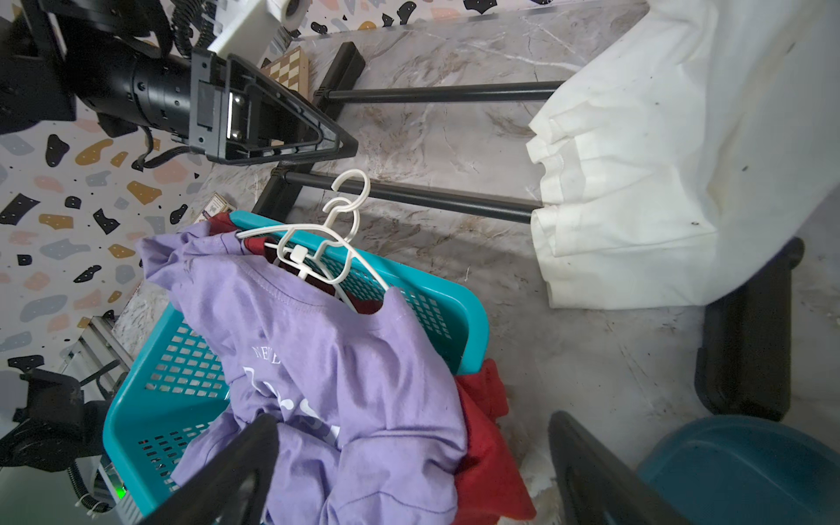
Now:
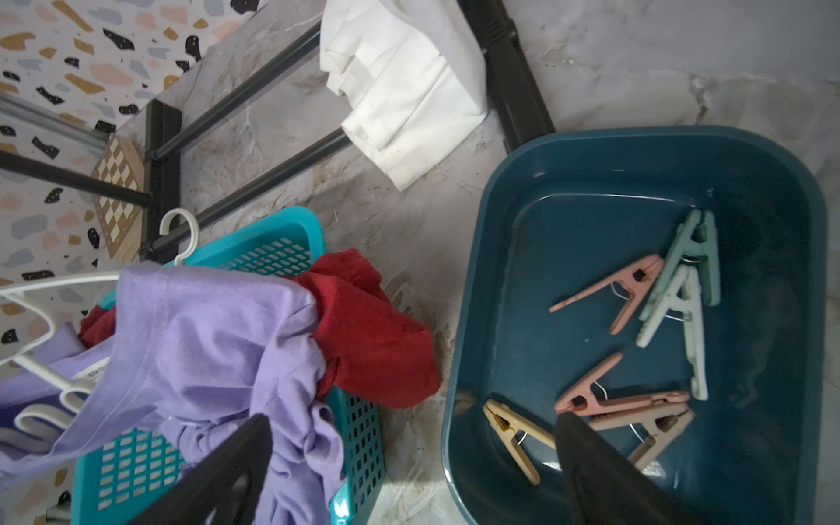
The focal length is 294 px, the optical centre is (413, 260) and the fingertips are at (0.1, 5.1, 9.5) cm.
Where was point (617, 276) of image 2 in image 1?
out of view
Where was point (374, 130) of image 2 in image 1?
[564, 238]
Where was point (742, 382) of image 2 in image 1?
out of view
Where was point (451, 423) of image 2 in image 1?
out of view
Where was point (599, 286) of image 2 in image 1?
out of view
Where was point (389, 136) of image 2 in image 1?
[575, 251]
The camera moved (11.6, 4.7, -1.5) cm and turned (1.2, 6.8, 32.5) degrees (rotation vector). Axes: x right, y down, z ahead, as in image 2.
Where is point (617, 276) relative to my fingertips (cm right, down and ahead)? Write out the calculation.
In image 1: out of view, so can't triangulate
Depth ≈ 21.1 cm
Right of the camera = (x − centre x) × depth / focal length = (617 − 413) × 21.1 / 294 = 14.6 cm
Down from the camera = (y − centre y) × depth / focal length = (276 − 260) × 21.1 / 294 = 1.1 cm
From the fingertips = (right, down, depth) − fingertips = (14.6, 1.1, 21.1) − (0.1, 5.1, 9.5) = (14.5, -4.0, 11.6) cm
Between the fingers? no
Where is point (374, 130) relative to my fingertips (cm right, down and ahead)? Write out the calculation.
In image 1: (564, 238)
Lens distortion: small
Corrected for the turn = (564, 238) rotated by (-1.2, -6.8, -32.5) degrees = (492, 180)
Shift in x = 492 − 374 = 118 px
Pixels from centre = 492 − 413 = 79 px
Depth = (focal length × move right − pixels from centre × move ahead) / shift = (294 × 11.6 − 79 × (-1.5)) / 118 = (3410.4 − (-118.5)) / 118 = 3528.9 / 118 = 29.9 cm
Right of the camera ≈ -4.0 cm
Down from the camera ≈ -12.3 cm
From the fingertips = (right, down, depth) − fingertips = (-4.0, -12.3, 29.9) − (0.1, 5.1, 9.5) = (-4.1, -17.4, 20.4) cm
Between the fingers? no
